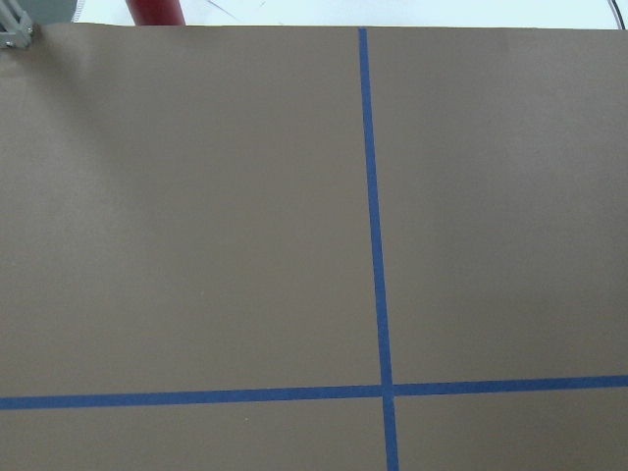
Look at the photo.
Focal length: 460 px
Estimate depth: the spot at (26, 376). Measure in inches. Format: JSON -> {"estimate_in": 15.6}
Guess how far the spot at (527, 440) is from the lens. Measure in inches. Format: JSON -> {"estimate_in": 15.7}
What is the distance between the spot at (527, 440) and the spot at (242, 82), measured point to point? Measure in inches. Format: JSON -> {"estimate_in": 17.7}
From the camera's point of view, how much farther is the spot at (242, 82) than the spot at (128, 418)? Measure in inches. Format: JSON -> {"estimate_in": 4.4}
